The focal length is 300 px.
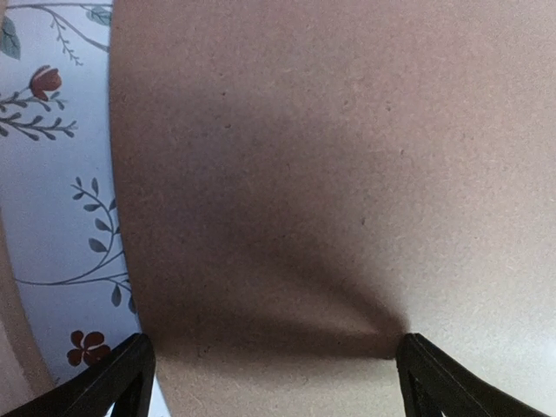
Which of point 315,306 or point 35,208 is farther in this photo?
point 315,306

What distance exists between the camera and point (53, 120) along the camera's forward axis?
75 millimetres

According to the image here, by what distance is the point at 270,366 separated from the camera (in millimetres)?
100

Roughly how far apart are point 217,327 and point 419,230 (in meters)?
0.08

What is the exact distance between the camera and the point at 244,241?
98 mm

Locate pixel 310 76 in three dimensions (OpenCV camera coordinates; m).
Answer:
(0.012, -0.044, 0.094)

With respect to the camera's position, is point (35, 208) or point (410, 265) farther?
point (410, 265)

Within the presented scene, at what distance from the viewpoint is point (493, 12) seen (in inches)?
3.85

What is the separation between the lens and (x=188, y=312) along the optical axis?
0.320 ft

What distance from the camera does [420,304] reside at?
10.2cm

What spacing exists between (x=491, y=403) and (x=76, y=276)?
4.95 inches

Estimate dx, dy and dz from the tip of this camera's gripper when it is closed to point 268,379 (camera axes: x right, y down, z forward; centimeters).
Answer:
(-0.3, 1.5, 0.7)

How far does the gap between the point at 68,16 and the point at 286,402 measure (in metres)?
0.17

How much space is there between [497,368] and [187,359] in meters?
0.15

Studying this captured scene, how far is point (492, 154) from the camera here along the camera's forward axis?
0.333 feet

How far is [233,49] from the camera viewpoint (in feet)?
0.30

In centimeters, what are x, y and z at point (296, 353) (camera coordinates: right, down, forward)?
(0.8, 5.5, 10.0)

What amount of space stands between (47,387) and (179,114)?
0.369 feet

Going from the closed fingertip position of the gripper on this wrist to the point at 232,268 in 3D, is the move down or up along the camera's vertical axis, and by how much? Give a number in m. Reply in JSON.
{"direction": "up", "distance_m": 0.030}

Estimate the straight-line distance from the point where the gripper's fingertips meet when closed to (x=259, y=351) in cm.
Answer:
0.9

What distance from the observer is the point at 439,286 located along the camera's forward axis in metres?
0.10

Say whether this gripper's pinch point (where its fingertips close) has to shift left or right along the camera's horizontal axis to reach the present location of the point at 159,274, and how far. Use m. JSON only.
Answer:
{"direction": "left", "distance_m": 0.041}

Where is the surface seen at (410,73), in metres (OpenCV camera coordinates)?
(0.052, -0.050, 0.098)

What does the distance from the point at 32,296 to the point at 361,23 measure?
0.15m
